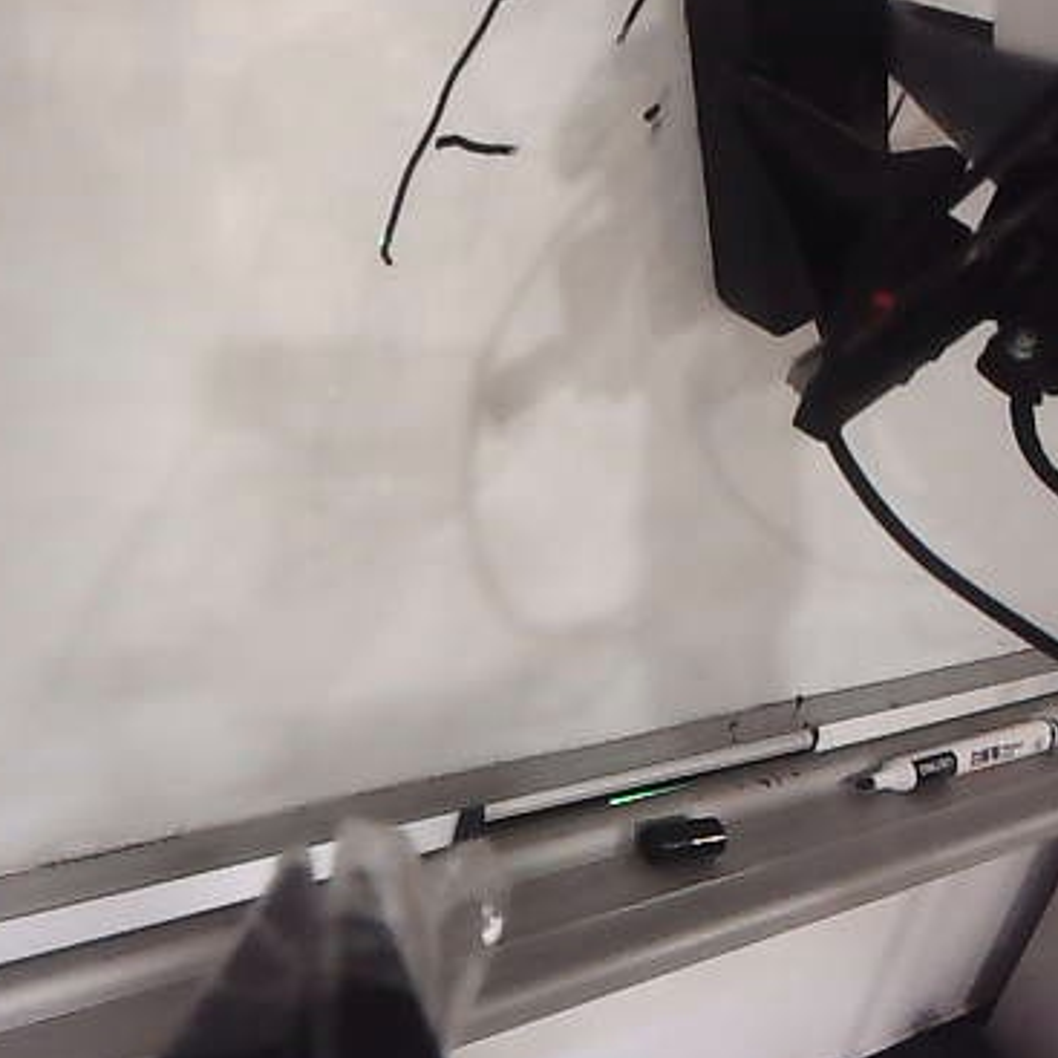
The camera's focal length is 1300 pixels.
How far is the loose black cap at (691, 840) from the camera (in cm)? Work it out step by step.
Physical span ≈ 3.6 cm
Opposite edges: (638, 840), (725, 840)
Span in the image = 725 - 638 = 87 px
Distance = focal length * physical span / span in the image = 1300 * 3.6 / 87 = 53.8 cm
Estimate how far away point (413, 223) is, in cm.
35.8
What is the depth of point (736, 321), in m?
0.439
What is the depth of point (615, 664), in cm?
50.3
